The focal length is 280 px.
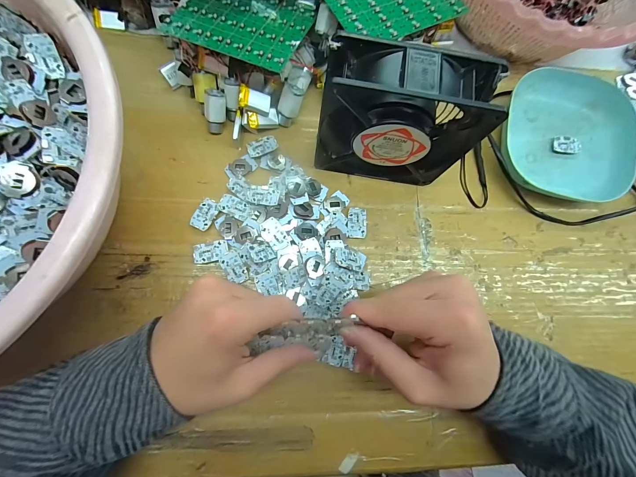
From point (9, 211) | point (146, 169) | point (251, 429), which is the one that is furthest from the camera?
point (146, 169)

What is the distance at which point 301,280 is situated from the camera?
24.6cm

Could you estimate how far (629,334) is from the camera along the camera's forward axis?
0.276 m

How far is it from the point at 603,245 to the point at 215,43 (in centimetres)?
42.5

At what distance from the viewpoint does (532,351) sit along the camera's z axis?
0.199m

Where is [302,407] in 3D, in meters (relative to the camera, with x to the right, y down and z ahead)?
(-0.013, 0.142, 0.237)

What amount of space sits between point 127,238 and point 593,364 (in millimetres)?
448

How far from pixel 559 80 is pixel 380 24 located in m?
0.216

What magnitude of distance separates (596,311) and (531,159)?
0.548 ft

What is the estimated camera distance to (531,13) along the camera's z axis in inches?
9.92

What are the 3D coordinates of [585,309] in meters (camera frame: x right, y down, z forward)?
(0.265, 0.070, 0.279)

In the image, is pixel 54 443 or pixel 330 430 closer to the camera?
pixel 54 443

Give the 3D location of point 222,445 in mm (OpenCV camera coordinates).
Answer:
(-76, 166, 226)

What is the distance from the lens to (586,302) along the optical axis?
28.0 centimetres

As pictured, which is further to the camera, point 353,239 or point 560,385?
point 353,239

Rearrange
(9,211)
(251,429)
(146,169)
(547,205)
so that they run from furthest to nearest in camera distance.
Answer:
(547,205)
(146,169)
(251,429)
(9,211)

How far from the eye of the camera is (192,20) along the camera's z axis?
237 mm

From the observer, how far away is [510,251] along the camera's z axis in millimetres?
284

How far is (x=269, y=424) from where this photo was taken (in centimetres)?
23.2

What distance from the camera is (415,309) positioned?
0.163m

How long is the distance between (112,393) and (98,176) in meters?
0.126

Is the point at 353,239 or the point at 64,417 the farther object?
the point at 353,239

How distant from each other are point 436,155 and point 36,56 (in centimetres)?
31.8
